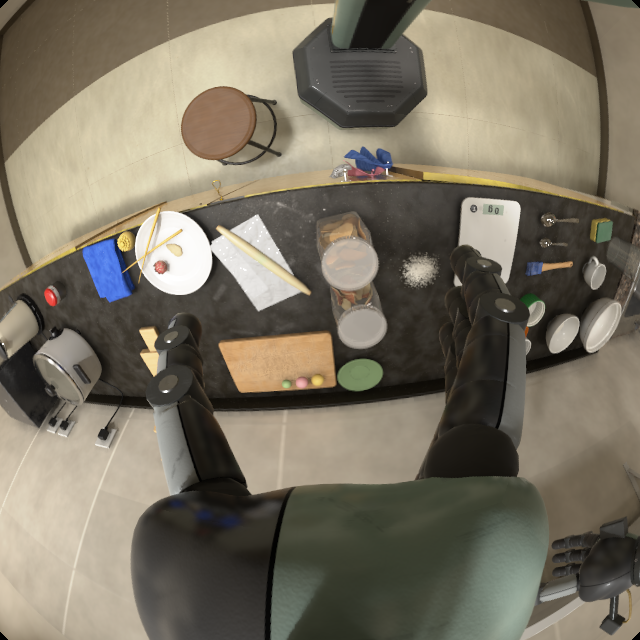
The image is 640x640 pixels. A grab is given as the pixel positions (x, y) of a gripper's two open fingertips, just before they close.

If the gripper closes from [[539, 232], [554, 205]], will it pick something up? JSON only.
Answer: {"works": true}

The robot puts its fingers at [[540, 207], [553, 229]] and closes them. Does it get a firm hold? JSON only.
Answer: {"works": true}

